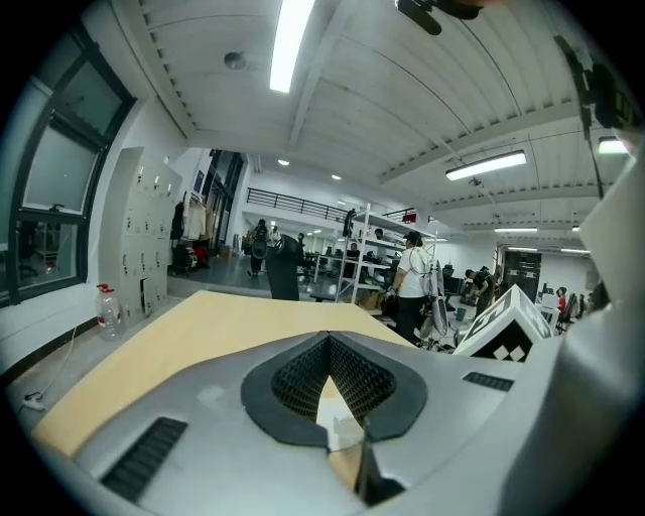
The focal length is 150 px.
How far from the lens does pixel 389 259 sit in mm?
2761

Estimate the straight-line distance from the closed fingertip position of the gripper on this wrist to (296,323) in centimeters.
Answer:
59.1

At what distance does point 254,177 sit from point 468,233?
7141 mm

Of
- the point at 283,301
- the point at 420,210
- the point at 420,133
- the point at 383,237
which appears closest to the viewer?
the point at 283,301

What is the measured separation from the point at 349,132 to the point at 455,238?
518.3cm

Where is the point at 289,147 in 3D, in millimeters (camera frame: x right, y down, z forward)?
(-632, -1816, 2186)

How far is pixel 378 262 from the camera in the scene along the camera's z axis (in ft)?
8.669

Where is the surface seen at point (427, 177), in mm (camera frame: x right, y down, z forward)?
(1927, -1528, 2456)

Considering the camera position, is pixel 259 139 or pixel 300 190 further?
pixel 300 190

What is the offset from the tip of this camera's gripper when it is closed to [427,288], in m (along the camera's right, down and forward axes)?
(1.162, 0.321, 1.482)

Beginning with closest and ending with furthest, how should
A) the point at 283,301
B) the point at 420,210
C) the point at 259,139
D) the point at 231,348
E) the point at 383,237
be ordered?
the point at 231,348, the point at 283,301, the point at 259,139, the point at 383,237, the point at 420,210

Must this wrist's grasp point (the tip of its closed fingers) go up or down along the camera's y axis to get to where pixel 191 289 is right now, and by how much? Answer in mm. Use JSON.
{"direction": "down", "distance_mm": 481}

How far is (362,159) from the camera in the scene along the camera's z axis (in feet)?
8.062

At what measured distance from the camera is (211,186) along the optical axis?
11.400ft

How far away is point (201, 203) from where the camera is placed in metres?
2.380

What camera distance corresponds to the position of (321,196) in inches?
193.30

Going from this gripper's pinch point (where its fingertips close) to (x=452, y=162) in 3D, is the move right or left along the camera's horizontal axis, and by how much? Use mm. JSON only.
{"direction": "right", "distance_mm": 1965}

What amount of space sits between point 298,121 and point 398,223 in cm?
222.4

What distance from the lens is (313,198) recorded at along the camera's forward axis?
4.885 metres

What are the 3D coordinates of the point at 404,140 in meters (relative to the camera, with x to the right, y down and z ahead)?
(1.095, -1.664, 1.739)

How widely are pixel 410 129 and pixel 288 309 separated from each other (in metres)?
2.435

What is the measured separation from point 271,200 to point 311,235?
1.815m

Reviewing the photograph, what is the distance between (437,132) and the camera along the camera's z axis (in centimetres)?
138.1

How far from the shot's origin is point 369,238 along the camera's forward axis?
236.5 centimetres

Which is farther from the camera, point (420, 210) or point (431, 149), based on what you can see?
point (420, 210)

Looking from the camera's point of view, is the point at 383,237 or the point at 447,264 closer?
the point at 383,237

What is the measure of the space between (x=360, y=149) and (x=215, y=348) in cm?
286.8
